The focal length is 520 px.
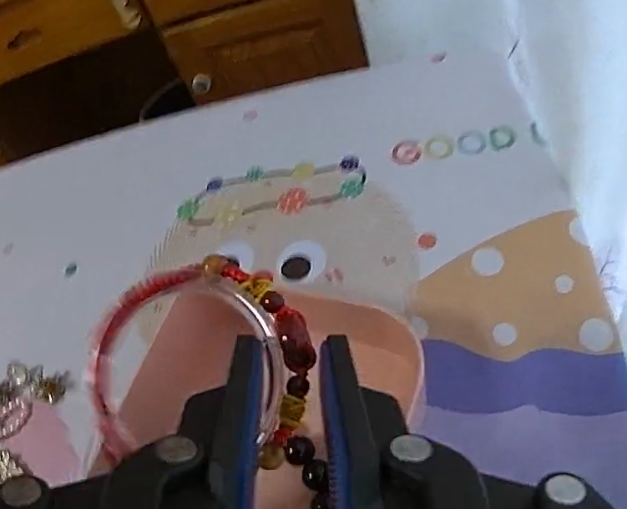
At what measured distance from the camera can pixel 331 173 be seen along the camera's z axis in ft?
1.099

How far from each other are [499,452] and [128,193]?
1.035 feet

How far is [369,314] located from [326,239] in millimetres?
91

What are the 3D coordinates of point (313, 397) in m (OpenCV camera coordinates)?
(0.000, 0.071, 0.246)

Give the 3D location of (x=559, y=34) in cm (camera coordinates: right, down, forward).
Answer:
(12.0, -10.3, 20.9)

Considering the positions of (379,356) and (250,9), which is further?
(250,9)

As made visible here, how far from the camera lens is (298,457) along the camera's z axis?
0.739ft

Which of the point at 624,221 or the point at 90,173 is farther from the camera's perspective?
the point at 90,173

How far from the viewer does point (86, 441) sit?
0.268 meters

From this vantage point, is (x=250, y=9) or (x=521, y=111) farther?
(x=250, y=9)

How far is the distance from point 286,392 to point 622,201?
206 millimetres

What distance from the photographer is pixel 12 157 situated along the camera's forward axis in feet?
3.367

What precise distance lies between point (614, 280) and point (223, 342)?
8.65 inches

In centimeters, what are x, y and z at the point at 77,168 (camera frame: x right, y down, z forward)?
(-21.0, -7.4, 41.6)

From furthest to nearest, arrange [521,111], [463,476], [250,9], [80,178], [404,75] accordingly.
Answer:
[250,9] > [80,178] > [404,75] > [521,111] > [463,476]

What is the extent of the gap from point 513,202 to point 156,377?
221mm

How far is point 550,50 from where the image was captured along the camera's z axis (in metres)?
0.225

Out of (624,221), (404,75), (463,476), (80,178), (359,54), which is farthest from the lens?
(359,54)

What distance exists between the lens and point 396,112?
353mm

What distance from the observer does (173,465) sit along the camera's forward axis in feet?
0.253

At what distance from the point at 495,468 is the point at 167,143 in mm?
336

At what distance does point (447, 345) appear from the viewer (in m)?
0.251

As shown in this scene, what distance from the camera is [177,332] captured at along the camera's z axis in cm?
24.9
